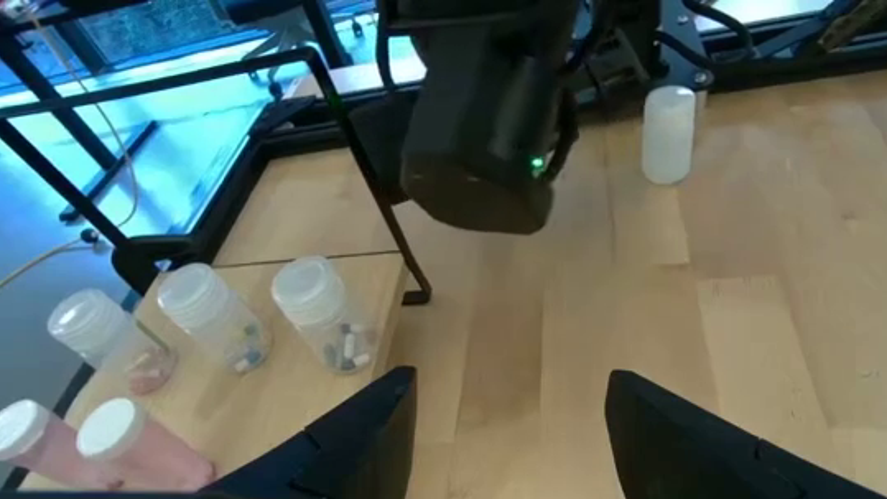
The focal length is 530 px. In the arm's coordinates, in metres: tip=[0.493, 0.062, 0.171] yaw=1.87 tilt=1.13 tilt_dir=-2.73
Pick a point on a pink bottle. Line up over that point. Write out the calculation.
Pink bottle: pixel (122, 438)
Spot straight below the gripper: below the picture
Gap right in the picture ≈ -0.173 m
Gap up in the picture ≈ 0.048 m
Picture right, in the arm's axes = (cos(yaw), sin(yaw)) = (cos(1.87), sin(1.87)) = (-0.295, 0.956)
Picture up, in the arm's axes = (-sin(yaw), cos(yaw)) = (-0.956, -0.295)
Move = gap right * picture right + gap up * picture up = -0.173 * (-0.295, 0.956) + 0.048 * (-0.956, -0.295) = (0.005, -0.180) m
New position = tip + move = (0.493, 0.062) + (0.005, -0.180) = (0.498, -0.118) m
Length of the move = sqrt(0.005^2 + (-0.180)^2) = 0.180 m
Already lined up (within 0.02 m)? 0.180 >= 0.02, so no
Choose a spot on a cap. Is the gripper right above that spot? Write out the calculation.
Cap: pixel (12, 433)
Spot straight below the gripper: below the picture
Gap right in the picture ≈ -0.229 m
Gap up in the picture ≈ 0.055 m
Picture right, in the arm's axes = (cos(yaw), sin(yaw)) = (cos(1.87), sin(1.87)) = (-0.295, 0.956)
Picture up, in the arm's axes = (-sin(yaw), cos(yaw)) = (-0.956, -0.295)
Move = gap right * picture right + gap up * picture up = -0.229 * (-0.295, 0.956) + 0.055 * (-0.956, -0.295) = (0.015, -0.235) m
New position = tip + move = (0.493, 0.062) + (0.015, -0.235) = (0.508, -0.173) m
Length of the move = sqrt(0.015^2 + (-0.235)^2) = 0.235 m
Lined up (within 0.02 m)? 0.235 >= 0.02, so no
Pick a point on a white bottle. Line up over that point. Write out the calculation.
White bottle: pixel (670, 104)
Spot straight below the gripper: below the picture
Gap right in the picture ≈ 0.104 m
Gap up in the picture ≈ 0.272 m
Picture right, in the arm's axes = (cos(yaw), sin(yaw)) = (cos(1.87), sin(1.87)) = (-0.295, 0.956)
Picture up, in the arm's axes = (-sin(yaw), cos(yaw)) = (-0.956, -0.295)
Move = gap right * picture right + gap up * picture up = 0.104 * (-0.295, 0.956) + 0.272 * (-0.956, -0.295) = (-0.291, 0.019) m
New position = tip + move = (0.493, 0.062) + (-0.291, 0.019) = (0.202, 0.081) m
Length of the move = sqrt((-0.291)^2 + 0.019^2) = 0.292 m
Already lined up (within 0.02 m)? 0.292 >= 0.02, so no
